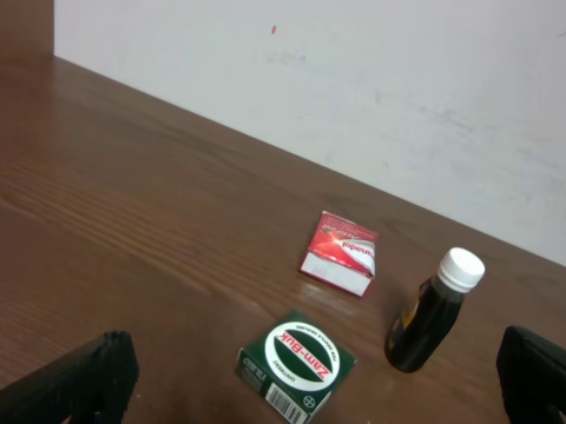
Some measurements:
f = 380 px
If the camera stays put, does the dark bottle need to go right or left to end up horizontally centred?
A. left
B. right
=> A
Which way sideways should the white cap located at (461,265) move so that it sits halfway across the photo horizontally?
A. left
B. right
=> A
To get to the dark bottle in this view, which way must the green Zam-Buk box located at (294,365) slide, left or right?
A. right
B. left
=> A
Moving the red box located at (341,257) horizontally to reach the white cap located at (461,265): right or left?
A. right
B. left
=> A
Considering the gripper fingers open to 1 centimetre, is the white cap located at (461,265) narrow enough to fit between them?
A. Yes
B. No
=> B
